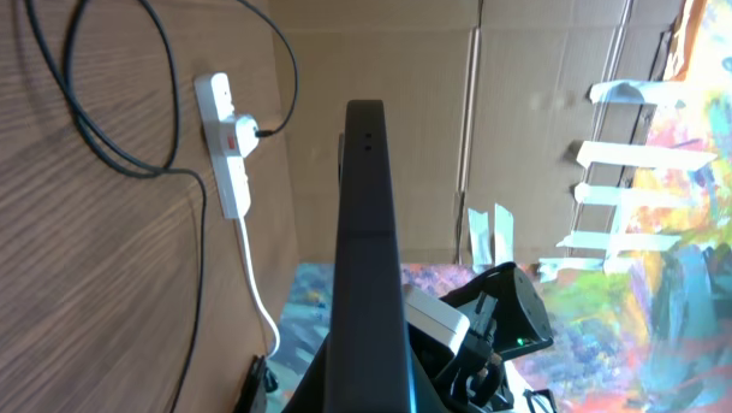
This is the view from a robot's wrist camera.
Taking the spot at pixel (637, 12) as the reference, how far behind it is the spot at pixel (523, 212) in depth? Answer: 21.4 centimeters.
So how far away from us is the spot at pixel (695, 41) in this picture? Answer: 81.4 centimeters or so.
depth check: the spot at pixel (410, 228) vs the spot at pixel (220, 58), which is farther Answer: The spot at pixel (410, 228).
